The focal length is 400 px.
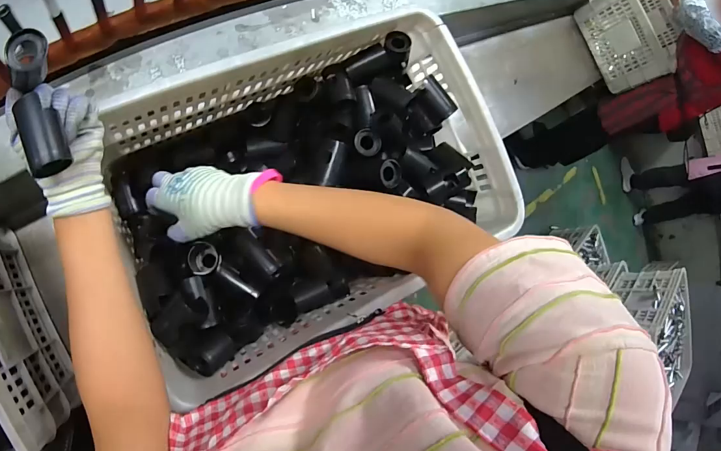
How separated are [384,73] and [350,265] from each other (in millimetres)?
295

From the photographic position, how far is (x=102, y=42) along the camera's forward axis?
40.3cm

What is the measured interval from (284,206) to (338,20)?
34.1 cm

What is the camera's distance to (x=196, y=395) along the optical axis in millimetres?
382

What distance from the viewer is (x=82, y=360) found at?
276mm

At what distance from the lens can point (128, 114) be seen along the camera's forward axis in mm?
379

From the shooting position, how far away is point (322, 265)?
546 mm

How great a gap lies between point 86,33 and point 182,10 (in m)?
0.14

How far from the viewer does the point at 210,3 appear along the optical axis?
459mm

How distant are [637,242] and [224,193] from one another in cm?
297.1

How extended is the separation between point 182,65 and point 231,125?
13.3cm

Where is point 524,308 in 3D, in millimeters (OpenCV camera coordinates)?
(112, 56, 250)

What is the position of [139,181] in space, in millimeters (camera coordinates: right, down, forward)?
(-316, -60, 511)

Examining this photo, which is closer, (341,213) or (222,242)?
(341,213)

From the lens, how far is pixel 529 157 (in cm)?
190.1

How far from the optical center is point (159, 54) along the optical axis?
453mm

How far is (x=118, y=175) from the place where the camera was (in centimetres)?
50.7

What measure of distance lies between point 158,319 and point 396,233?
28.7 centimetres

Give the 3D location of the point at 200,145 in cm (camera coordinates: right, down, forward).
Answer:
(-24.1, -12.1, 56.2)
